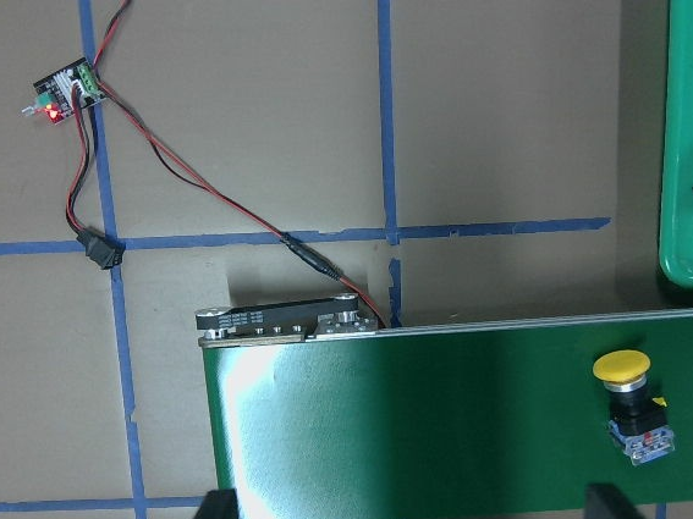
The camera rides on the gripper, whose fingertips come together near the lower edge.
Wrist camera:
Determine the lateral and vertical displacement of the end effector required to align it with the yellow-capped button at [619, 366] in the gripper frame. Right 17.5 cm, then down 2.5 cm.
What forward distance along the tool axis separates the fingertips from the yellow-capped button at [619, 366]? About 25.9 cm.
